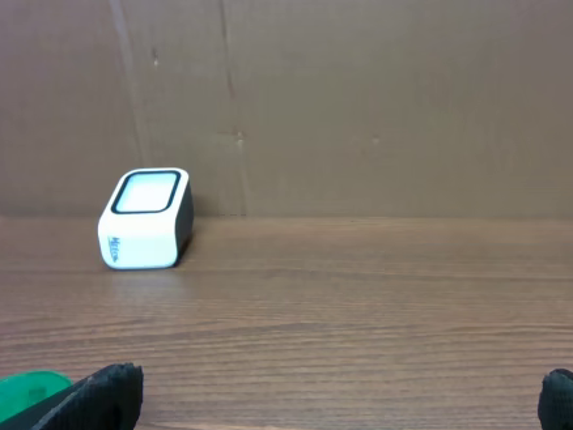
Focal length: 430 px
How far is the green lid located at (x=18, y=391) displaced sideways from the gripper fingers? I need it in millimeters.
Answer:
Left 174 mm.
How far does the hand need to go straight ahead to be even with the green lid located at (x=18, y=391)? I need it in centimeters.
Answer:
About 9.8 cm.
